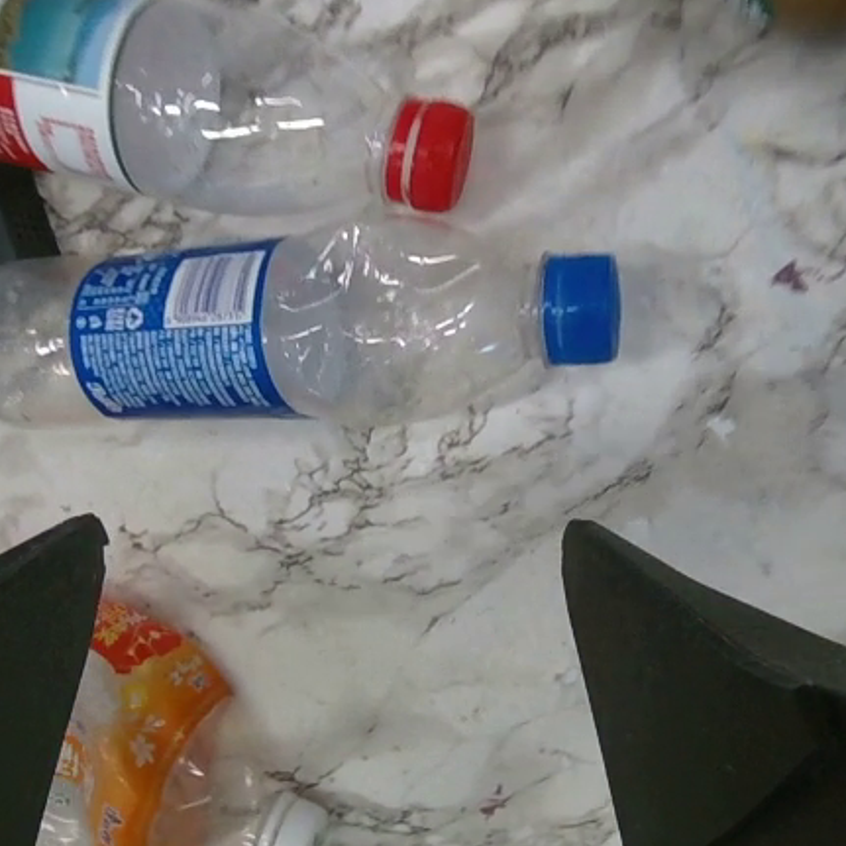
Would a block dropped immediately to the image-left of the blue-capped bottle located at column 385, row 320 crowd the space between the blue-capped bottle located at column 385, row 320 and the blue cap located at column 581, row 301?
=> no
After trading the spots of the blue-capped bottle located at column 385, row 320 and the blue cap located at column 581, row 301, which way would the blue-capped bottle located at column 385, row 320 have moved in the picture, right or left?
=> right
